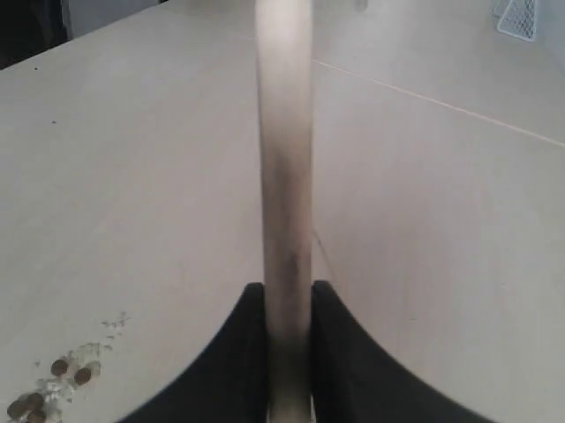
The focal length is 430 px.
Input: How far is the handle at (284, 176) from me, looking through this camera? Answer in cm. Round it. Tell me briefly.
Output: Looks like 8cm.
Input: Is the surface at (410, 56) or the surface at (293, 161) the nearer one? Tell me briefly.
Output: The surface at (293, 161), by the look of it.
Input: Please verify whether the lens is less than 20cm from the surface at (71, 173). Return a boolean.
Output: false
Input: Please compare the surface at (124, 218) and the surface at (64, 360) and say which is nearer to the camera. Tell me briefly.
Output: The surface at (64, 360) is closer.
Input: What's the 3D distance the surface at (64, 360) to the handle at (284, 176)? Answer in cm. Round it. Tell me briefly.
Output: Best guess: 21cm.
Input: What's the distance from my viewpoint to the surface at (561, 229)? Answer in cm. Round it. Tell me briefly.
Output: Roughly 45cm.
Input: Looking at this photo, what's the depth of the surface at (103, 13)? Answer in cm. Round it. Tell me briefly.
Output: About 125cm from the camera.
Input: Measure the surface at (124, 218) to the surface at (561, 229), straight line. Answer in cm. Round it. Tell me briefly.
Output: Just about 42cm.
